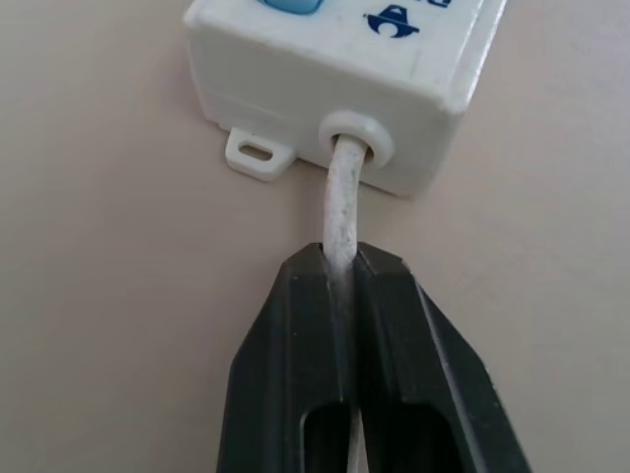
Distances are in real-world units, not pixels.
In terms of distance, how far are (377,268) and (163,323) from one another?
0.045 meters

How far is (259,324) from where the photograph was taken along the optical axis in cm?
7.5

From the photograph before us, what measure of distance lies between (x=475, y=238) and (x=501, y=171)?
0.020 m

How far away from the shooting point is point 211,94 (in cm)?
10.6

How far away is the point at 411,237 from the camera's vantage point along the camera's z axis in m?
0.111

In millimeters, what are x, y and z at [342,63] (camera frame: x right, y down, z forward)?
(5, -31, 89)

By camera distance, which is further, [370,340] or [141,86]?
[141,86]

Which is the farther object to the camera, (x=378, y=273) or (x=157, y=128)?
(x=157, y=128)

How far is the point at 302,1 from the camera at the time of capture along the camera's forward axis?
0.299 ft

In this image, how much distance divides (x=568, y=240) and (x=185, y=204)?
0.282 ft

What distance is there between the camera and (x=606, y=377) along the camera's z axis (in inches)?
3.98

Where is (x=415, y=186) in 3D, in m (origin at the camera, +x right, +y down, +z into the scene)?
(0.021, -0.011, 0.107)

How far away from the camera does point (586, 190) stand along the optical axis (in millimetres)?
118

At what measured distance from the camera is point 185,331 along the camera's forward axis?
3.88 inches

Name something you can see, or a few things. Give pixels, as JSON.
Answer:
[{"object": "thin white cord", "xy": [339, 189]}]

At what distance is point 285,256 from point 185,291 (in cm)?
2.2

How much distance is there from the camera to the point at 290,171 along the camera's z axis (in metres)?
0.116

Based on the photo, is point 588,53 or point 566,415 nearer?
point 566,415
